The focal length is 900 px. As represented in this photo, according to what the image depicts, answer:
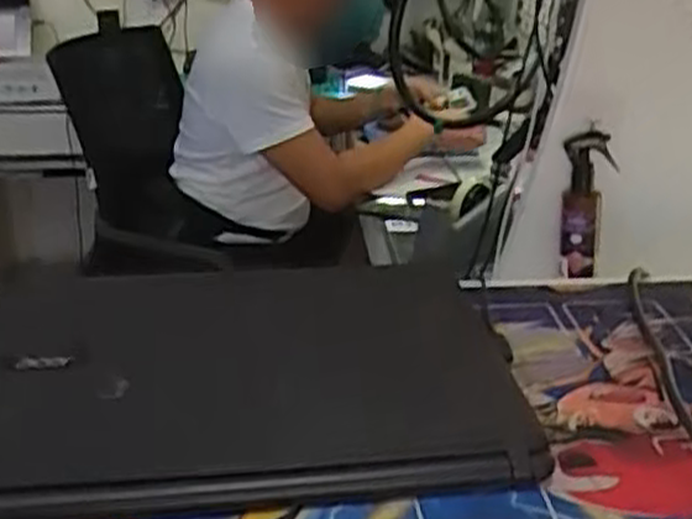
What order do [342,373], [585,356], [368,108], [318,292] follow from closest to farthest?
[585,356] → [318,292] → [342,373] → [368,108]

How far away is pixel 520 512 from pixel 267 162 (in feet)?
3.834

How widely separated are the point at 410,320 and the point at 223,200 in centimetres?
97.7

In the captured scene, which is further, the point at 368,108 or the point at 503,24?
the point at 503,24

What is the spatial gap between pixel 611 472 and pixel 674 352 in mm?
151

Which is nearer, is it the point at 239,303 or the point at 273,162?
the point at 239,303

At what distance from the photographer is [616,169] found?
34.97 inches

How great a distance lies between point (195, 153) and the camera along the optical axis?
61.66 inches

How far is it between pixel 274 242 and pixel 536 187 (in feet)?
3.095

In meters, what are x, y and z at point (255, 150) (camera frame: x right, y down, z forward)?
(-0.159, -0.191, 1.578)

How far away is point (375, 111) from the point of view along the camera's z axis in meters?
1.969

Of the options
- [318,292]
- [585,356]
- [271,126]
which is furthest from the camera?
[271,126]

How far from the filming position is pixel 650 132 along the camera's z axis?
2.863 feet

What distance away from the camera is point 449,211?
1.443 m

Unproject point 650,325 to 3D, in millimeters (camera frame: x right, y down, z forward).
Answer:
(226, 49, 675)

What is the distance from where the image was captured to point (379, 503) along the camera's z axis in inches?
19.78

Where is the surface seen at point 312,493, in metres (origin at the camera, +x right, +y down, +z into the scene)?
(-0.019, 0.128, 0.493)

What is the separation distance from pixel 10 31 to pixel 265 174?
491 millimetres

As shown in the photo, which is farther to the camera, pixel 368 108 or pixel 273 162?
pixel 368 108

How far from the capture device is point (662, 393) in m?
0.596

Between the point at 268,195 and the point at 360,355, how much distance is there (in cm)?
92.0

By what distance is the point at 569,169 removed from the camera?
923mm

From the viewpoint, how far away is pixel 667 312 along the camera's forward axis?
2.268ft
